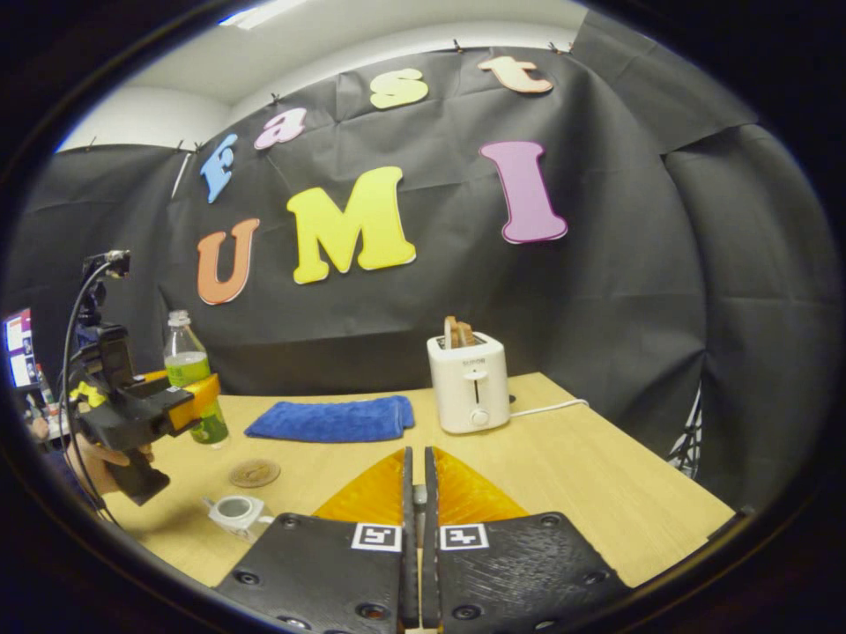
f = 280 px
The toaster has a width of 12 cm.
In this image, the depth of the towel is roughly 52 cm.
When the bottle at (185, 371) and the toaster are compared by camera distance, the farther is the toaster.
